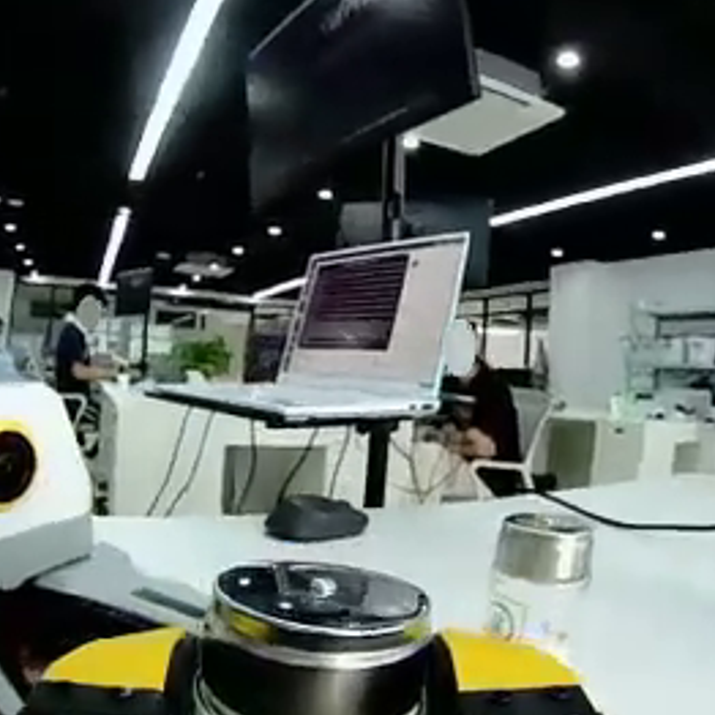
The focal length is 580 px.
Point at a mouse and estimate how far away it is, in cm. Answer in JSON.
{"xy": [307, 519], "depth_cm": 49.7}
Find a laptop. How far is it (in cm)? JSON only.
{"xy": [375, 315], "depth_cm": 85.8}
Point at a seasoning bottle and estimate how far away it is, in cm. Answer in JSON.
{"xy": [312, 648], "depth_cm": 8.7}
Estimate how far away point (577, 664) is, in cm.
25.9
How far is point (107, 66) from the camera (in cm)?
342.3
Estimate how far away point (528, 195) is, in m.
4.877
